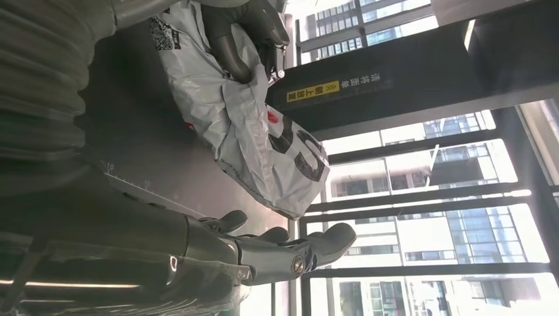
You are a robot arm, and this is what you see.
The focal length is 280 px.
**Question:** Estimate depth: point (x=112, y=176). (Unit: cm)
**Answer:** about 28.1 centimetres

